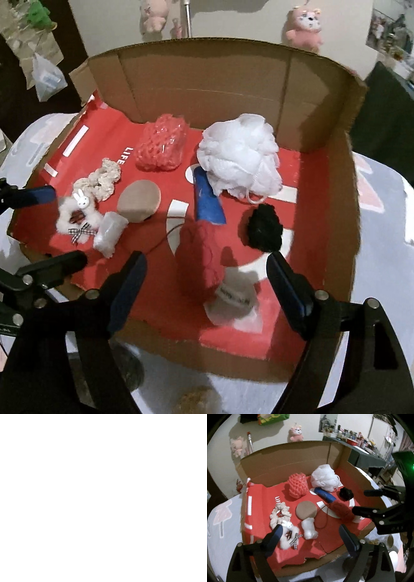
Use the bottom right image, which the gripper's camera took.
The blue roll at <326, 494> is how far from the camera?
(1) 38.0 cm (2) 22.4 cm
2

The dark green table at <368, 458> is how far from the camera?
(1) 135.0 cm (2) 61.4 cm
2

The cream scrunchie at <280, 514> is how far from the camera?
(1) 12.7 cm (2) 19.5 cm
2

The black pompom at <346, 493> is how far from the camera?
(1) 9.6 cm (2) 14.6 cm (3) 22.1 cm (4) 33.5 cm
3

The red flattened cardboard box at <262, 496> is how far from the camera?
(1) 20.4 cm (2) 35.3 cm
1

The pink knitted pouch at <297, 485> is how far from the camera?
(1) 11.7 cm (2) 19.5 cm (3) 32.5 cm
2

